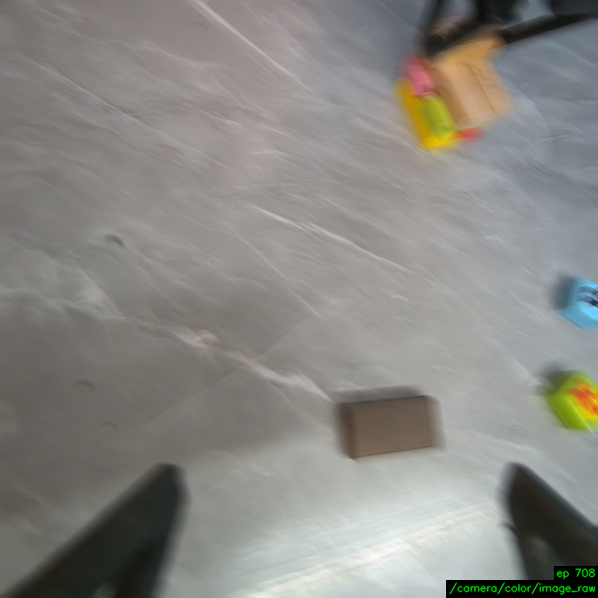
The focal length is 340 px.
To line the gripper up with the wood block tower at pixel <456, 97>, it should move 0.090 m right and 0.097 m up.
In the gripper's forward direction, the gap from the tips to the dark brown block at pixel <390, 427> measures 0.091 m.
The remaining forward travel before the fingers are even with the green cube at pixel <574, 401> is 0.120 m.
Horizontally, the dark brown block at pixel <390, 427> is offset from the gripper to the right.
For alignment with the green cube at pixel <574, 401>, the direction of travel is right.
